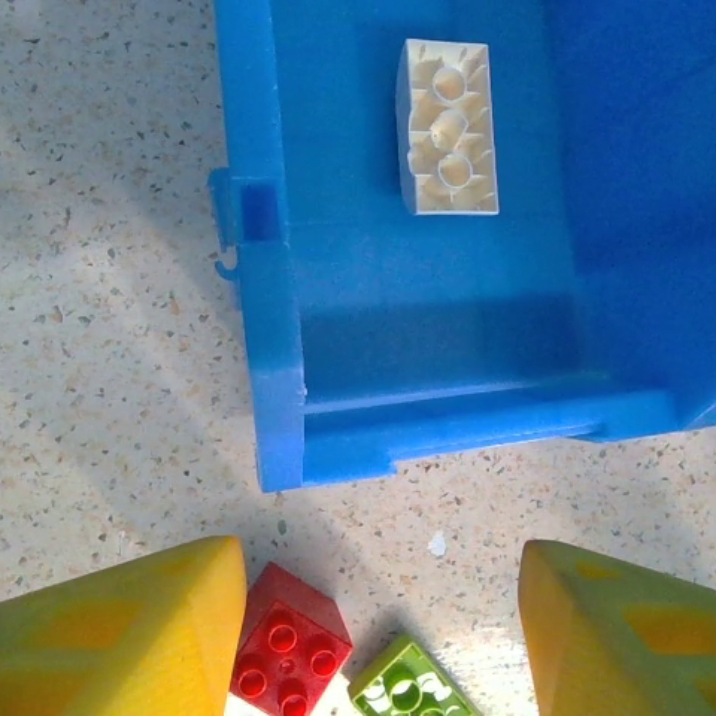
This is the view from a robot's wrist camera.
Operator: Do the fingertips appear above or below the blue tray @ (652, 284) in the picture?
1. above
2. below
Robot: 2
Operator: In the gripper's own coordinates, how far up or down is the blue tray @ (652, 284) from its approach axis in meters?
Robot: up: 0.004m
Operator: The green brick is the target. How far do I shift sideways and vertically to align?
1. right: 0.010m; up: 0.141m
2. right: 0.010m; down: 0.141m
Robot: 2
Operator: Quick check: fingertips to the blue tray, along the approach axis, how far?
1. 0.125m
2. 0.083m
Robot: 1
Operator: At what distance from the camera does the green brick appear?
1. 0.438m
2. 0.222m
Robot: 2
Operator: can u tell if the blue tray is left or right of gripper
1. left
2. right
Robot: 2
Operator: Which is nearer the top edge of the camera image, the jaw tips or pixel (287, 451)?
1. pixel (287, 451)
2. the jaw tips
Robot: 1
